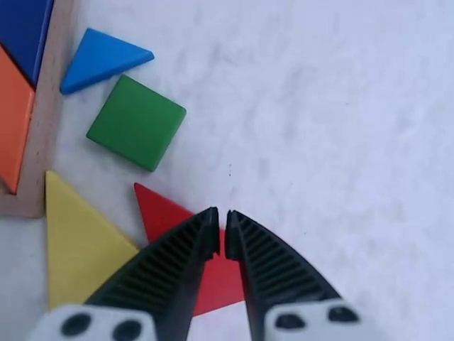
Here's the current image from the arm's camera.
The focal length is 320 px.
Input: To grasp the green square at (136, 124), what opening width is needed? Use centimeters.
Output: 3.6 cm, roughly.
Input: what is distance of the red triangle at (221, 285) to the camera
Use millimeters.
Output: The red triangle at (221, 285) sits about 156 mm away.
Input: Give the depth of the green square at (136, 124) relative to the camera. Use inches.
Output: Roughly 6.1 in.
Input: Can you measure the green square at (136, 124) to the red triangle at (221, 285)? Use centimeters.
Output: ~8.9 cm
